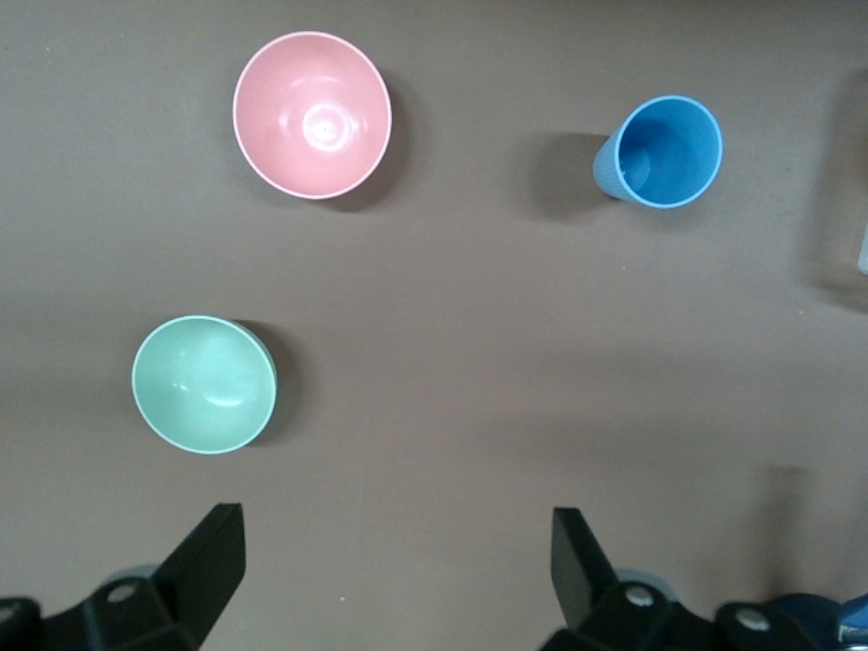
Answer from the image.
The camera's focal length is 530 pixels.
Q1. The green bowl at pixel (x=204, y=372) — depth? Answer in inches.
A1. 21.1

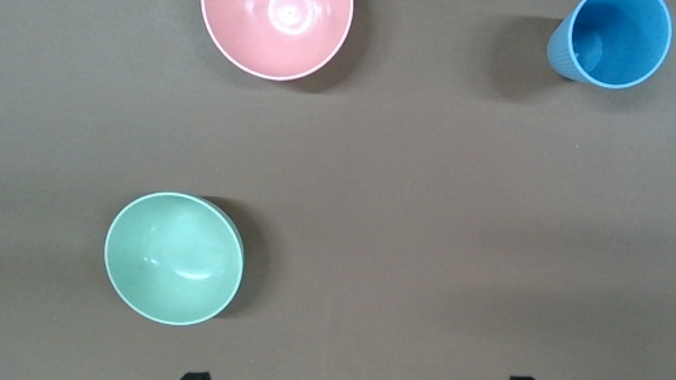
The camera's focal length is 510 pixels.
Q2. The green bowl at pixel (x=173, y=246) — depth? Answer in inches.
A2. 21.1

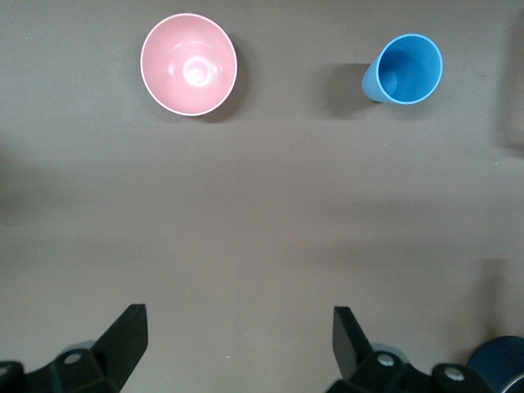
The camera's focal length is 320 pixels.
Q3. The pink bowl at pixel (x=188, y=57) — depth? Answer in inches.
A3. 18.6

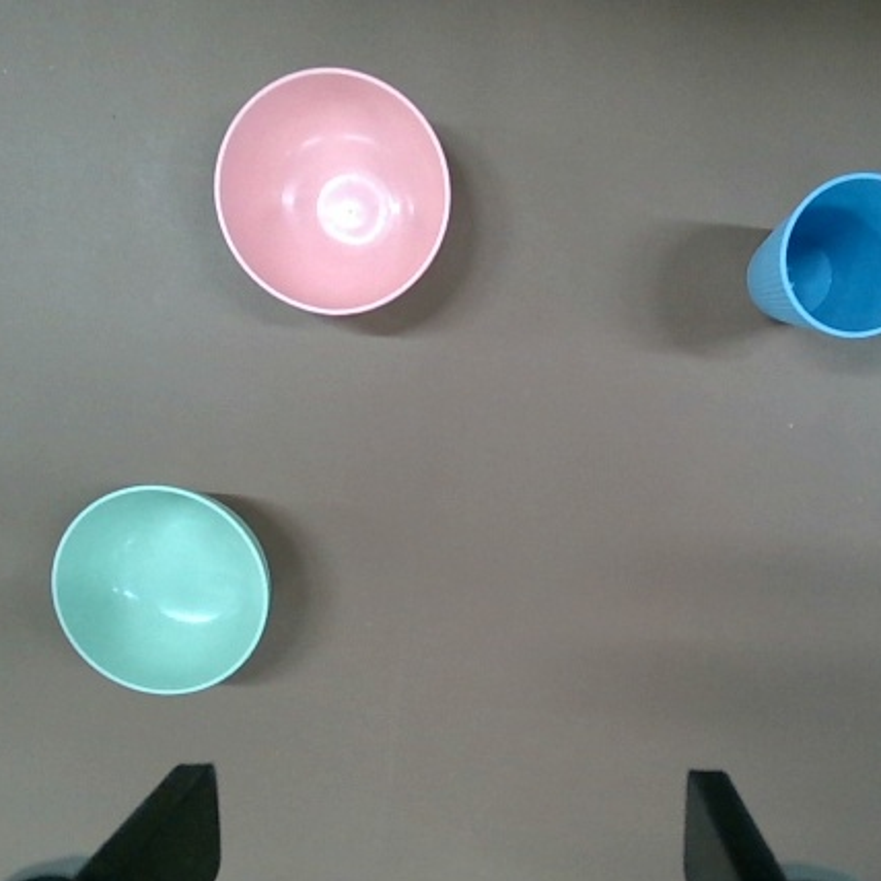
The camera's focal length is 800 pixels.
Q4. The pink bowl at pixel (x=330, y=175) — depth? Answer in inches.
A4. 19.3

